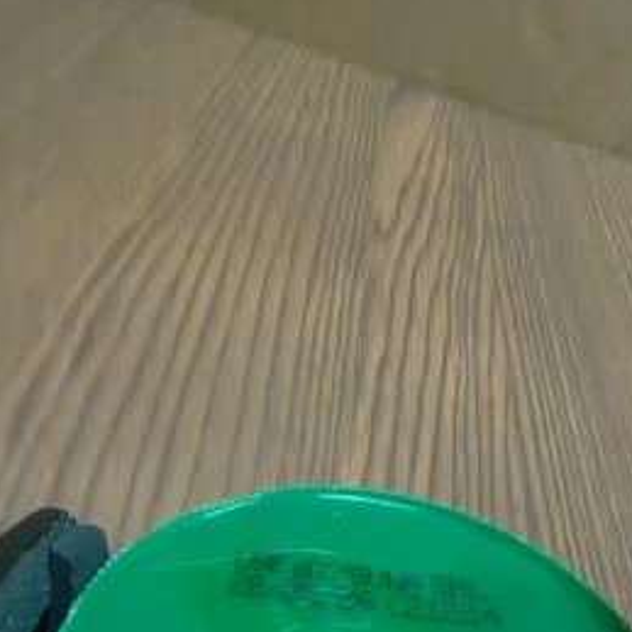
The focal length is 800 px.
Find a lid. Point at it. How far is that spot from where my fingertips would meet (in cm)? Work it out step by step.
Where the fingertips would meet: pixel (365, 551), depth ≈ 9.5 cm
Lid: pixel (313, 596), depth ≈ 8.4 cm
Ahead = object depth - fingertip depth = 8.4 - 9.5 = -1.1 cm
Right of the fingertips ≈ -0.5 cm
Down from the fingertips ≈ 0.1 cm
Straight-line distance = sqrt(ahead^2 + right^2 + down^2) = sqrt((-1.1)^2 + (-0.5)^2 + 0.1^2) = 1.2 cm
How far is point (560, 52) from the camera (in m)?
0.649
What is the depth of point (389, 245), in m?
0.440
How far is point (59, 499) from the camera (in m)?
0.246
